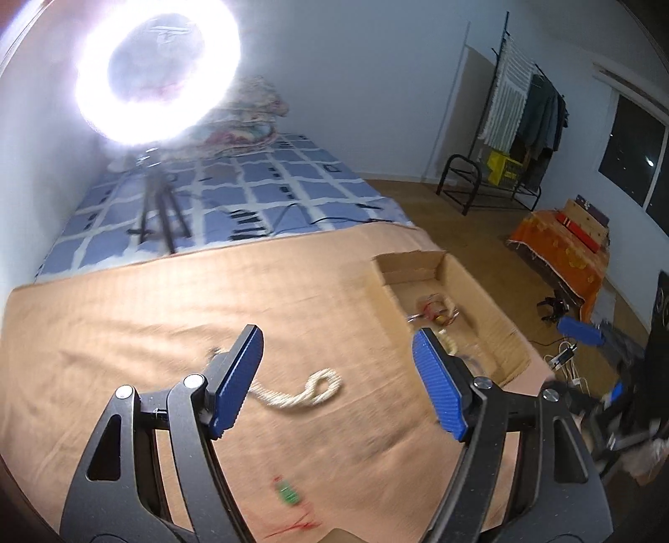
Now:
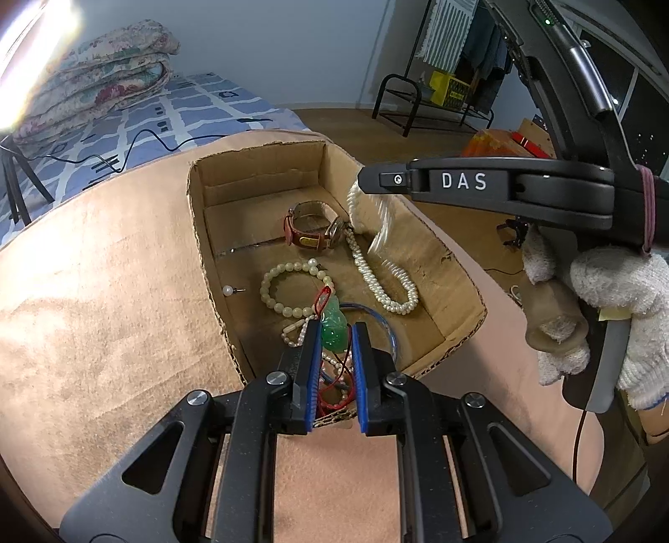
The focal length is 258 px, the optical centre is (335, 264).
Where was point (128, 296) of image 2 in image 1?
[326, 341]
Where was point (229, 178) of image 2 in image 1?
[387, 269]
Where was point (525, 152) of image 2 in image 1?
[568, 233]
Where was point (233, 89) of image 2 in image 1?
[334, 163]
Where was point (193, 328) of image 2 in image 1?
[380, 365]
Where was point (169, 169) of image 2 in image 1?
[323, 246]
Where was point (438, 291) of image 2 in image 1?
[505, 352]
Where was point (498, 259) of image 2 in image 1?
[536, 333]
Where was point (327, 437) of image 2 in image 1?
hidden
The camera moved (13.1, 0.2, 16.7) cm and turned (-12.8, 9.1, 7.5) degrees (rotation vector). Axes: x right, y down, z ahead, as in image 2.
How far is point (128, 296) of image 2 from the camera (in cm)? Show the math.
Match in image 1: (326, 341)
Lens distortion: too large to triangulate
Estimated depth ~ 17.7 cm
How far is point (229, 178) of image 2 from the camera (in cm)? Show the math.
Match in image 1: (387, 269)
Lens distortion: too large to triangulate
Estimated depth ~ 25.8 cm
